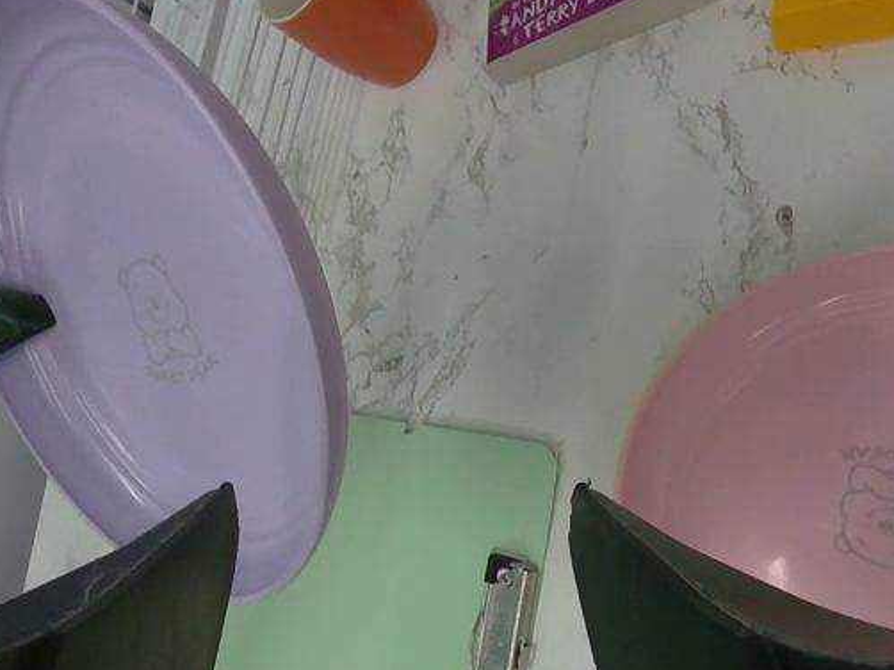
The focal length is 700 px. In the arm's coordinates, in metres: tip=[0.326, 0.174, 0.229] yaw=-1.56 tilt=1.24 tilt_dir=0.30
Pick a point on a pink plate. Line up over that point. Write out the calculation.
Pink plate: at (809, 441)
Going straight down, the gripper lands at: (713, 551)
Gap right in the image: about 0.045 m
Gap up in the image: about 0.043 m
Image right, in the arm's axes = (cos(yaw), sin(yaw)) = (cos(-1.56), sin(-1.56)) = (0.011, -1.000)
Image up, in the arm's axes = (-sin(yaw), cos(yaw)) = (1.000, 0.011)
Move = gap right * image right + gap up * image up = 0.045 * (0.011, -1.000) + 0.043 * (1.000, 0.011) = (0.043, -0.045) m
Goal = tip + move = (0.326, 0.174) + (0.043, -0.045) = (0.369, 0.129) m
Distance to move = sqrt(0.043^2 + (-0.045)^2) = 0.062 m
Already lined up (within 0.02 m)? 0.062 >= 0.02, so no
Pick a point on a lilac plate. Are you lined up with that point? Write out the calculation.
Lilac plate: at (100, 182)
Going straight down, the gripper lands at: (713, 551)
Gap right in the image: about -0.107 m
Gap up in the image: about 0.111 m
Image right, in the arm's axes = (cos(yaw), sin(yaw)) = (cos(-1.56), sin(-1.56)) = (0.011, -1.000)
Image up, in the arm's axes = (-sin(yaw), cos(yaw)) = (1.000, 0.011)
Move = gap right * image right + gap up * image up = -0.107 * (0.011, -1.000) + 0.111 * (1.000, 0.011) = (0.110, 0.108) m
Goal = tip + move = (0.326, 0.174) + (0.110, 0.108) = (0.436, 0.282) m
Distance to move = sqrt(0.110^2 + 0.108^2) = 0.154 m
Lined up (within 0.02 m)? 0.154 >= 0.02, so no
